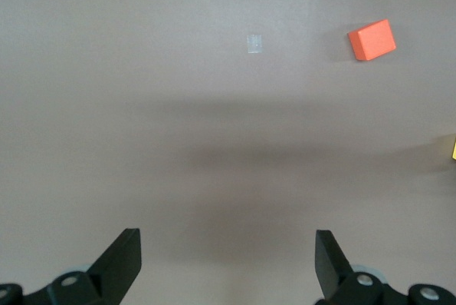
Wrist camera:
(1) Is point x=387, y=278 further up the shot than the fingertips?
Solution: no
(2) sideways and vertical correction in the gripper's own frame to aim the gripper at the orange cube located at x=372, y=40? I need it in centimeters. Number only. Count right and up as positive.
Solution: [+20.6, +16.7]
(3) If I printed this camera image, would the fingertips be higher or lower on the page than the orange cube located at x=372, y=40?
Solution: lower
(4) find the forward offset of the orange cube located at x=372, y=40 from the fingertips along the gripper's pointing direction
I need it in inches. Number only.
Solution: 12.5
